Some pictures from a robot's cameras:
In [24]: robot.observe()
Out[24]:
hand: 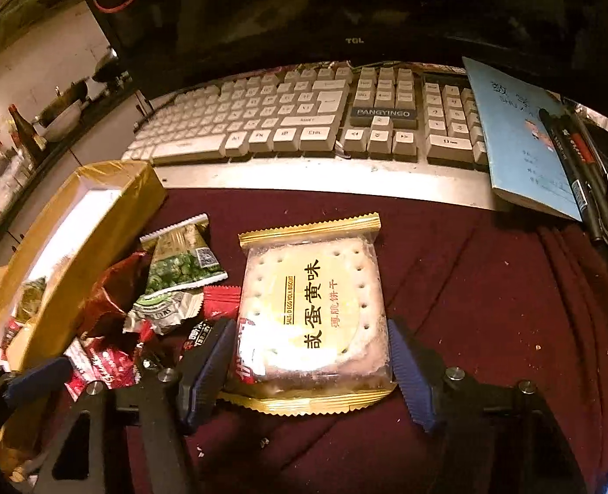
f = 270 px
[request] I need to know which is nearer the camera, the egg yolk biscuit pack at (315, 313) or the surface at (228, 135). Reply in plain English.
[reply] The egg yolk biscuit pack at (315, 313) is closer to the camera.
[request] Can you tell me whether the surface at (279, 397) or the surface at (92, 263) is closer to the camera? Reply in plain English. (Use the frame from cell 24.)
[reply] It's the surface at (279, 397).
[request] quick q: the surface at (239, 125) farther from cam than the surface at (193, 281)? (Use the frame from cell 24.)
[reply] yep
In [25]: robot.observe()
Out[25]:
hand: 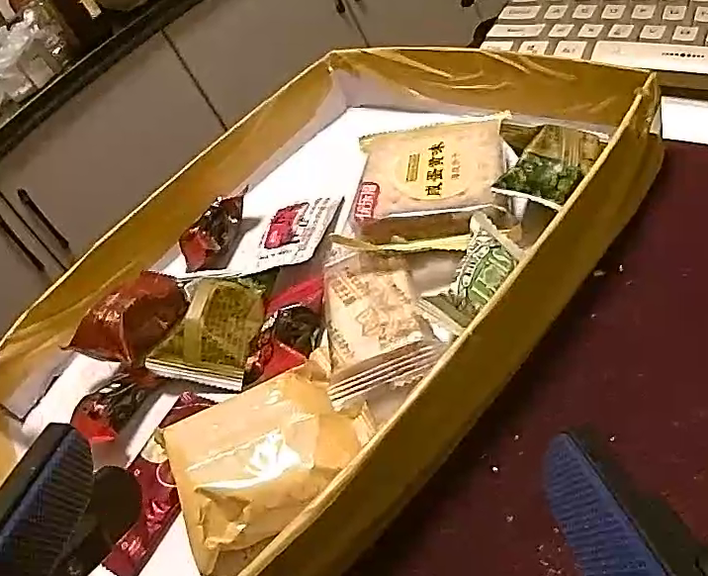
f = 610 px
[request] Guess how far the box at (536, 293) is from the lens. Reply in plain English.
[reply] Depth: 19.6cm.
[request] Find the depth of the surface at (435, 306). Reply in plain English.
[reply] The surface at (435, 306) sits about 21.8cm away.
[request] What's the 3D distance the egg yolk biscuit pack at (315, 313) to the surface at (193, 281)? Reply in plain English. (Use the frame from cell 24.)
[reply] approx 8.4cm
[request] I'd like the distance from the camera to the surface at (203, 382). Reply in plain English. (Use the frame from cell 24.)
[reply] About 7.4cm.
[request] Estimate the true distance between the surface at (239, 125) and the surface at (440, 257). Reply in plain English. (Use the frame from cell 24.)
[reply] Best guess: 20.7cm.
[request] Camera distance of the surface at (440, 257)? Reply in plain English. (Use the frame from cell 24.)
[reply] Maybe 14.1cm.
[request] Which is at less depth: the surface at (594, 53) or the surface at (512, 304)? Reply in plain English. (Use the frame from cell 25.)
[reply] That's the surface at (512, 304).
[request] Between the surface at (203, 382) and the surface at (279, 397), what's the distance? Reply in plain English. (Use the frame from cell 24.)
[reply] About 4.2cm apart.
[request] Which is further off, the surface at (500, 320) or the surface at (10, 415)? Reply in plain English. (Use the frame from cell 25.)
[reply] I think the surface at (10, 415).
